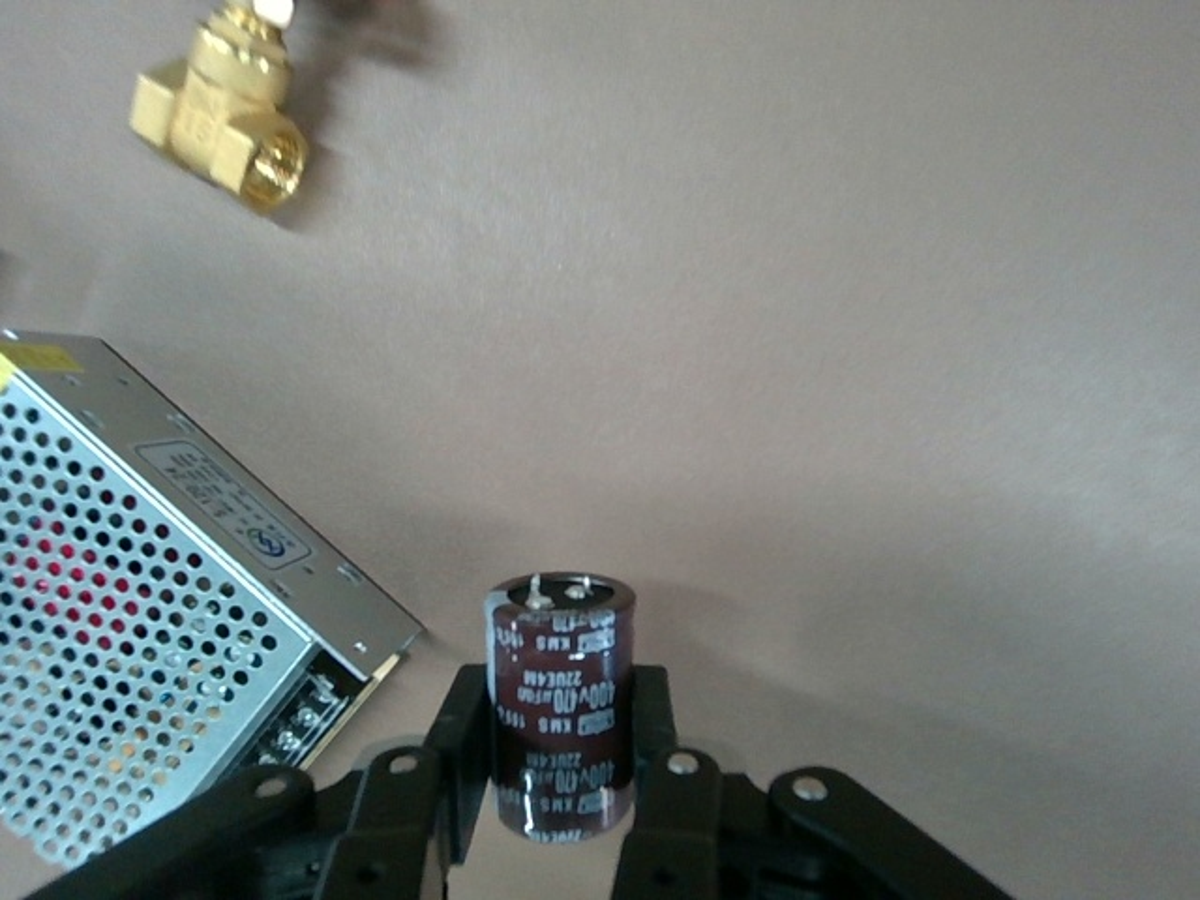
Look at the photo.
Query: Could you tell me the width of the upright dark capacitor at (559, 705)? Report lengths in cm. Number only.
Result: 2.7
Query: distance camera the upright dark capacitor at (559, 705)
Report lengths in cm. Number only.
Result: 13.5
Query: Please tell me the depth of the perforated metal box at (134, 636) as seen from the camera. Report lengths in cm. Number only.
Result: 17.9
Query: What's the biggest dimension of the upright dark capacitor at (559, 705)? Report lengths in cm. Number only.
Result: 5.2
